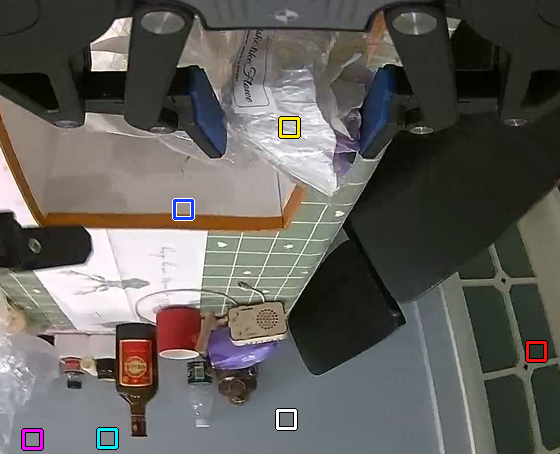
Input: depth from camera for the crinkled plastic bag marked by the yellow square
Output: 5.2 inches.
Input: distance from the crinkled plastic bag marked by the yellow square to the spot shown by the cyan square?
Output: 41.7 inches.
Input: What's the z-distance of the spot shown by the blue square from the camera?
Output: 13.9 inches.
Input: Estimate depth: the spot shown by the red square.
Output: 56.4 inches.
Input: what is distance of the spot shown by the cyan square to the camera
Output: 36.4 inches.
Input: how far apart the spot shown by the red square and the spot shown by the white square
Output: 41.9 inches.
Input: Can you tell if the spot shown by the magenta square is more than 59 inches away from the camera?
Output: No.
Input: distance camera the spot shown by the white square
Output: 40.8 inches.
